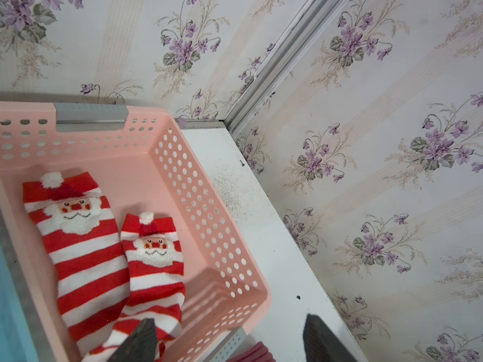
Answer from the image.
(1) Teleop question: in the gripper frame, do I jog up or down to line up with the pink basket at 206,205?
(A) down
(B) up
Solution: (A) down
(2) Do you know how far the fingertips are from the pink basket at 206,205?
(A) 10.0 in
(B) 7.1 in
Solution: (A) 10.0 in
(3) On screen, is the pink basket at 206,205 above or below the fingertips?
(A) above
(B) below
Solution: (A) above
